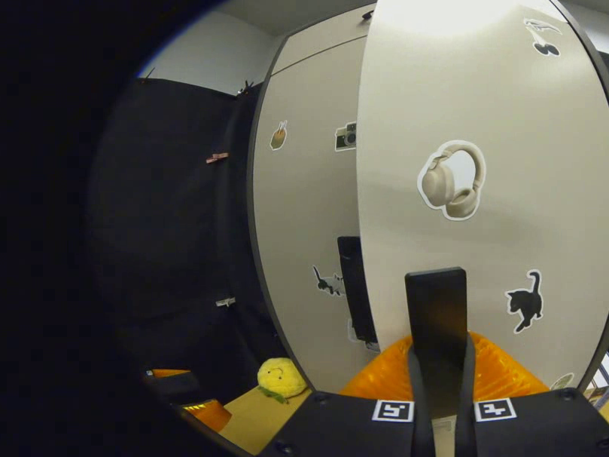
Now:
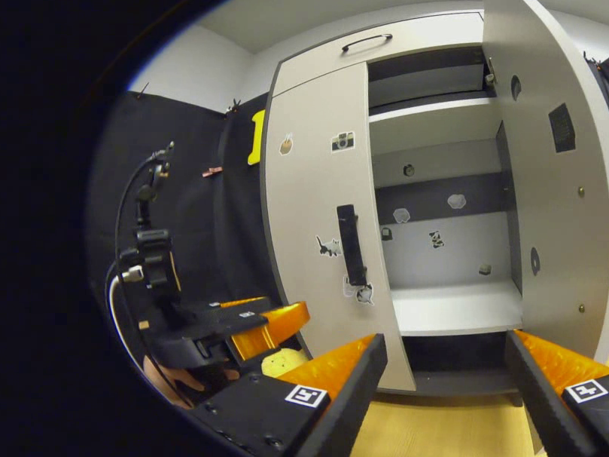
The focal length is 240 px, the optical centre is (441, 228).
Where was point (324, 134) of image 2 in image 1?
[328, 125]
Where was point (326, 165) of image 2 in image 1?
[327, 168]
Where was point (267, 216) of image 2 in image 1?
[255, 228]
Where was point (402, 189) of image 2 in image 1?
hidden
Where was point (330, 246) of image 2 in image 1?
[330, 281]
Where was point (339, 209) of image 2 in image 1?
[341, 241]
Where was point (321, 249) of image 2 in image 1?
[320, 284]
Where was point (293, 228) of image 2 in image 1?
[284, 249]
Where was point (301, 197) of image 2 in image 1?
[294, 210]
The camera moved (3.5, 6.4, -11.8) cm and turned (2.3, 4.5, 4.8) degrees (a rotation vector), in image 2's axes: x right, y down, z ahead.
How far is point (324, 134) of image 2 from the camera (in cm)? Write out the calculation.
In image 1: (328, 125)
Lens distortion: too large to triangulate
Depth ≈ 35.6 cm
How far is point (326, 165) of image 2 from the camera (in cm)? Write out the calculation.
In image 1: (327, 168)
Lens distortion: too large to triangulate
Depth ≈ 36.2 cm
